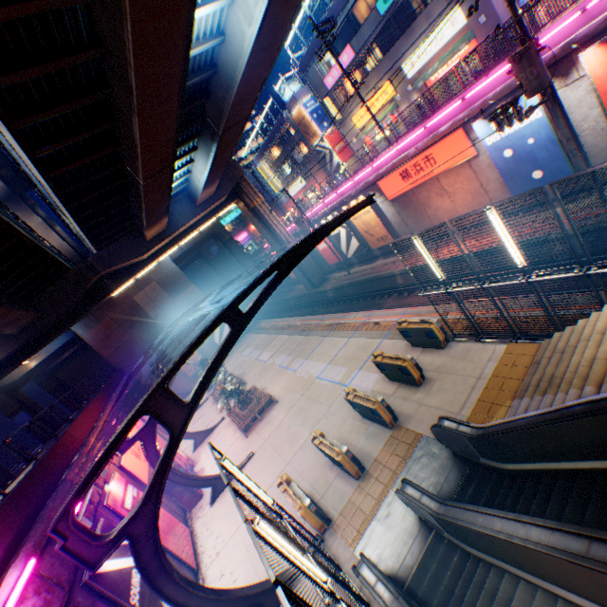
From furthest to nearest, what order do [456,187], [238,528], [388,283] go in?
[388,283], [456,187], [238,528]

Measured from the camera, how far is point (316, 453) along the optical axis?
12.5 meters

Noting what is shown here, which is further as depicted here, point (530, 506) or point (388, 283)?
point (388, 283)

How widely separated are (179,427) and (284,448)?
7.79m

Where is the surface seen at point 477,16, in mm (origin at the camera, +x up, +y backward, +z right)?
(19320, -20438, 11720)

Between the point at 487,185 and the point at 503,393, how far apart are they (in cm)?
1272

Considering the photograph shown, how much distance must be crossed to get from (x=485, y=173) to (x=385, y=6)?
17.5 m

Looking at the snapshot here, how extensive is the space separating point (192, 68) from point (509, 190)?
1636 centimetres

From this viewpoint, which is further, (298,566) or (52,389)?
(52,389)

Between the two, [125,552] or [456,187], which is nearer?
[125,552]

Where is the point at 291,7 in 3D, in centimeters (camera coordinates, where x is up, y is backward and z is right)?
(1149, -1177, -46)

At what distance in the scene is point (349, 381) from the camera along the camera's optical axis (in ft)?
49.2

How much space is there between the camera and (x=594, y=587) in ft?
10.8

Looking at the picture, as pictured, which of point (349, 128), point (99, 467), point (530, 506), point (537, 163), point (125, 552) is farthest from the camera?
point (349, 128)

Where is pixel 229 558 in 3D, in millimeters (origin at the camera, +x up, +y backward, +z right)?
(-9367, -11164, -2704)

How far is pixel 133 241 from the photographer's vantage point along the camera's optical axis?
2523 cm

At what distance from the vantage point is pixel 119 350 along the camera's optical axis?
32.9 metres

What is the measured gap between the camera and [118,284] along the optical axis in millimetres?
25781

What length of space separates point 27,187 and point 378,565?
47764 millimetres

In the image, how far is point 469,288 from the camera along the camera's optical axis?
996cm

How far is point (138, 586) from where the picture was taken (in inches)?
327

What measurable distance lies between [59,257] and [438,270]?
25436mm

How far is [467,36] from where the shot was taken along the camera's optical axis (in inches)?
838
